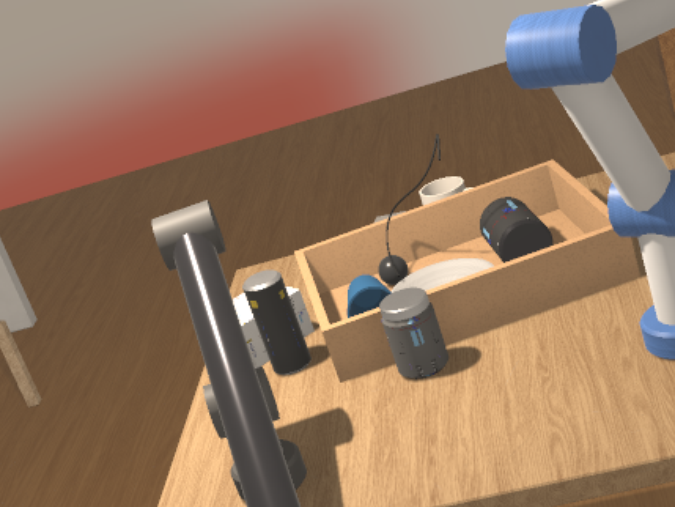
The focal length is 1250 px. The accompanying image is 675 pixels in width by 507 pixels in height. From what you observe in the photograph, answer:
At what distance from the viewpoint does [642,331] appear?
4.625 feet

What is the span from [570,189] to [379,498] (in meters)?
0.616

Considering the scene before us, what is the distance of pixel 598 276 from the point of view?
158.4cm

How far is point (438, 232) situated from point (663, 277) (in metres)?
0.522

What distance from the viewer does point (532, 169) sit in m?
1.834

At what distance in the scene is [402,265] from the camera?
177.3cm

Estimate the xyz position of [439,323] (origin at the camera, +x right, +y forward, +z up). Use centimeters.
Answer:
(12.8, 157.3, -8.8)

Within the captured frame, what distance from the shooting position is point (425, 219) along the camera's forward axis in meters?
1.833

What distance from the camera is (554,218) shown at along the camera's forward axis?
183.5cm

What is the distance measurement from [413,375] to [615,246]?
11.92 inches

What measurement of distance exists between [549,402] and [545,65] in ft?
1.308

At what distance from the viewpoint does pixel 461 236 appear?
1.851m

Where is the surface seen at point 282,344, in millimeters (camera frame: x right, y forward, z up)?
(-71, 1623, -118)

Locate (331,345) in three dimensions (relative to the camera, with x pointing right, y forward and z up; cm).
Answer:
(-0.8, 156.2, -11.5)

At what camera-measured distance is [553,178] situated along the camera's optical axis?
1.829m

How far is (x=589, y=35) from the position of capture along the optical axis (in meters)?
1.167
